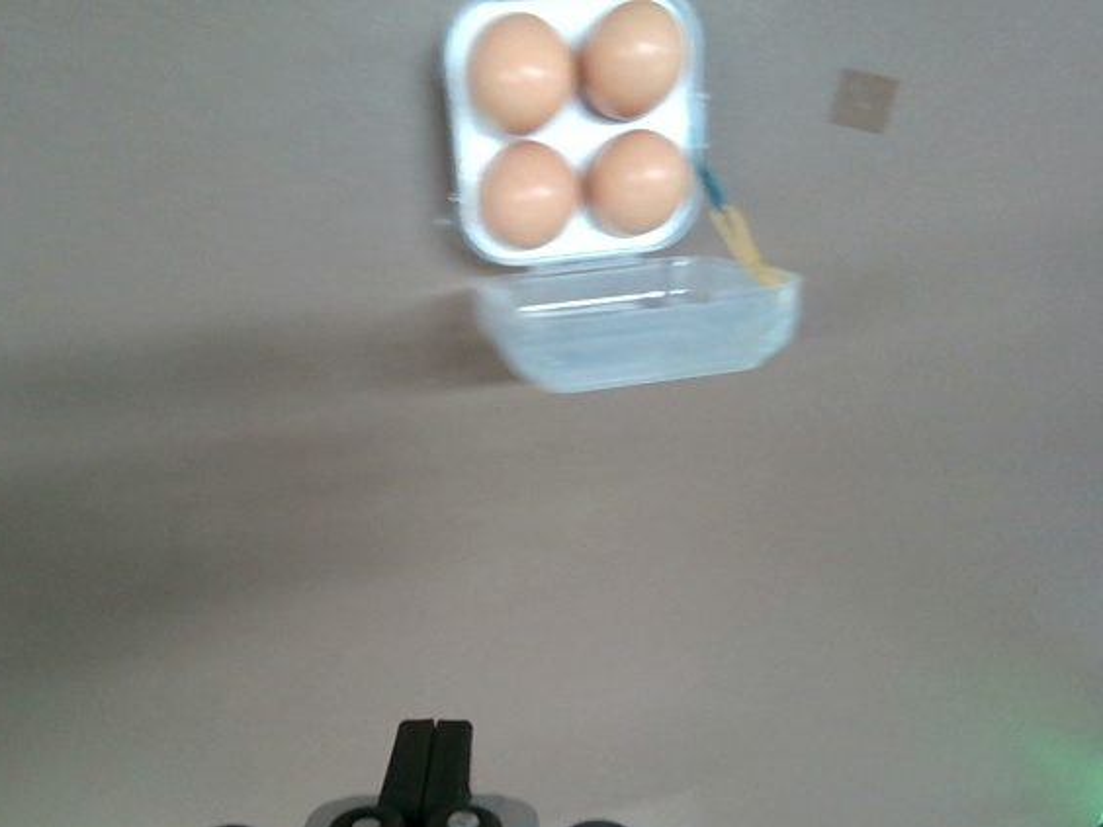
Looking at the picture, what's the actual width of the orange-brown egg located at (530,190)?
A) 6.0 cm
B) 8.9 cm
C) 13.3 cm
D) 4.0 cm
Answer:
D
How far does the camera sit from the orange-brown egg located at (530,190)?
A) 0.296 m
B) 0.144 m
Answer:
A
